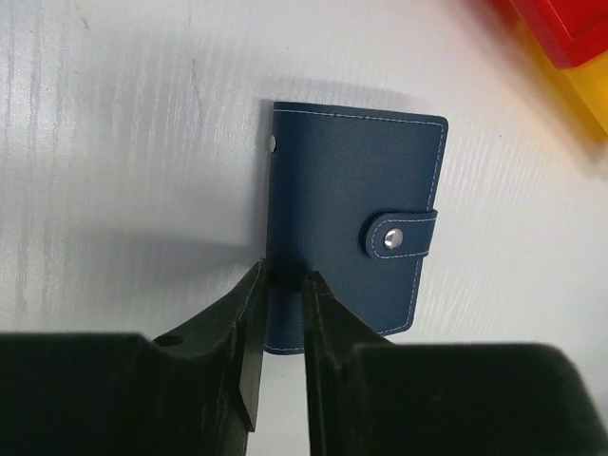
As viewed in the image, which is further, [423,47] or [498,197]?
[498,197]

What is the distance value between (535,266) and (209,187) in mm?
220

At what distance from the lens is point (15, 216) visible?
12.0 cm

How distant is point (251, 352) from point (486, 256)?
18.6 centimetres

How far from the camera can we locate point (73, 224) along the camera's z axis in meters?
0.128

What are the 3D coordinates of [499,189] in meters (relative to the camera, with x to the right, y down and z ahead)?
(0.110, -0.025, 0.211)

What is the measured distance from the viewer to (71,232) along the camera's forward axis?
0.129m

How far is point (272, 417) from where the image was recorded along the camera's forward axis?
19.0 cm

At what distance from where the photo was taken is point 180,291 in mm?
151

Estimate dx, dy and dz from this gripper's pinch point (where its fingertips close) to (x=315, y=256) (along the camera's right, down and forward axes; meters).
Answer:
(0.010, -0.009, 0.000)

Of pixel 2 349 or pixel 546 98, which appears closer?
pixel 2 349

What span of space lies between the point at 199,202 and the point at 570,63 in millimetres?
170

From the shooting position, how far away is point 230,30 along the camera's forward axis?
0.131 m

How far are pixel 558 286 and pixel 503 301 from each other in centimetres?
5.7

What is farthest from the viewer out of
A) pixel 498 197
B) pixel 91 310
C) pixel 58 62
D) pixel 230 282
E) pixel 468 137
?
pixel 498 197

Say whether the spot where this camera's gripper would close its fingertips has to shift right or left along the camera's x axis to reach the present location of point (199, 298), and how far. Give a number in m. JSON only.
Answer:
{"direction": "left", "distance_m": 0.038}

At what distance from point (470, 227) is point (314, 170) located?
0.382ft

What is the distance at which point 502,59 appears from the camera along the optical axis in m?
0.185

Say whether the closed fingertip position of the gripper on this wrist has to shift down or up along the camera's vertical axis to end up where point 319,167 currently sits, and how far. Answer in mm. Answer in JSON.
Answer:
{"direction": "up", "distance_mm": 43}

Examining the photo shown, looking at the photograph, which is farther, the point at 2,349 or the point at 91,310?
the point at 91,310

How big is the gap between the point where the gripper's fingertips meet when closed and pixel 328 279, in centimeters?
1.7

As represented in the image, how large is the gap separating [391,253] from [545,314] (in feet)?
0.593

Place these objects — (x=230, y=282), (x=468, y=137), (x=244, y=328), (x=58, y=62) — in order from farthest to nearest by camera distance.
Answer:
(x=468, y=137) > (x=230, y=282) > (x=58, y=62) > (x=244, y=328)

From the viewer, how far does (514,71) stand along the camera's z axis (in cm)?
19.1

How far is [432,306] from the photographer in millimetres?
216

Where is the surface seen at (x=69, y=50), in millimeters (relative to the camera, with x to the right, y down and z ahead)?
(-74, -56, 114)

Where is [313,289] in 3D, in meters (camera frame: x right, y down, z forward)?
(0.002, 0.018, 0.117)
